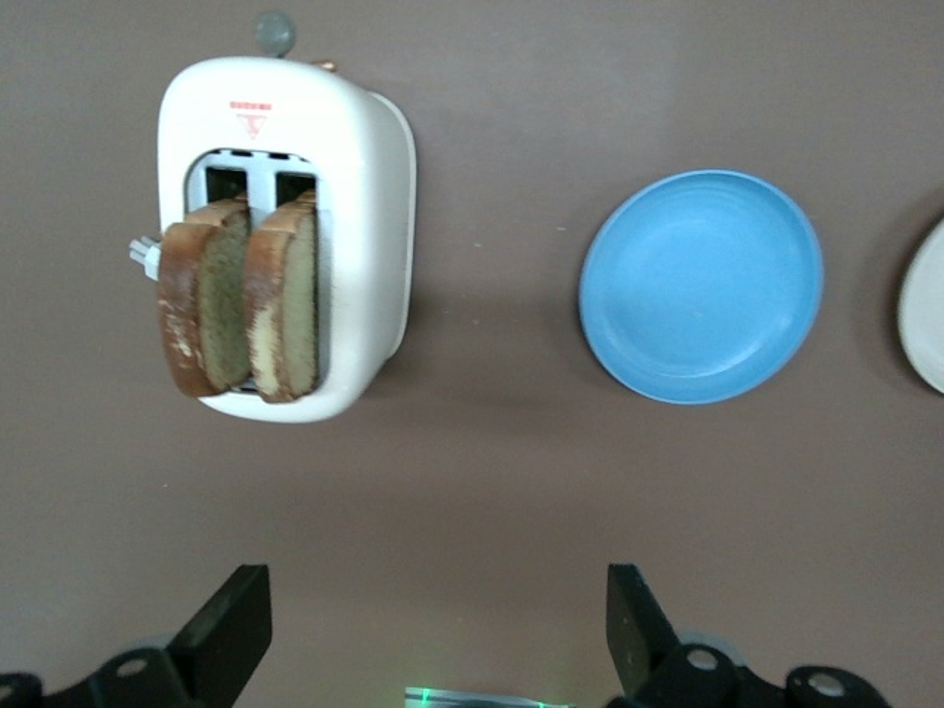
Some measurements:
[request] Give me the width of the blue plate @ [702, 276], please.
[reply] Around 0.201 m
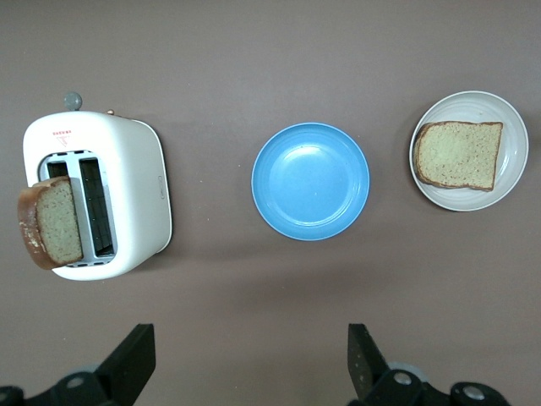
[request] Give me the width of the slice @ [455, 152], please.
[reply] Around 0.141 m
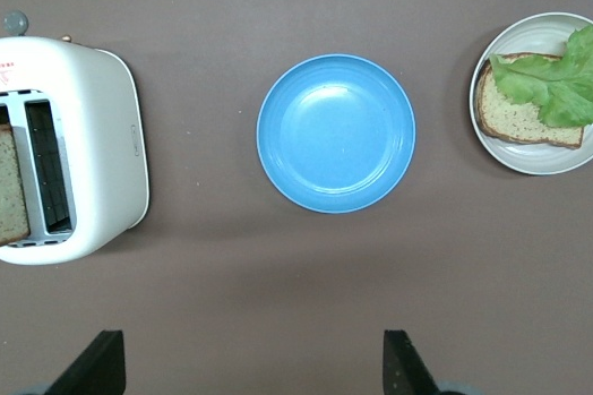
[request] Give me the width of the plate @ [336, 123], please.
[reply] Around 0.198 m
